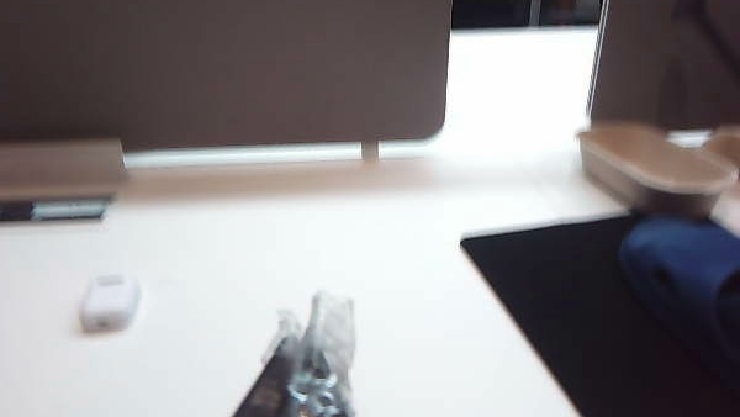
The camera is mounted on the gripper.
Give the depth of the case seen at (110,300) relative to the camera. Report lengths in mm. Tell me briefly.
484 mm or so.
The gripper must shift which way to line up with the case seen at (110,300), left or right? Tell me briefly.
I'm going with left.
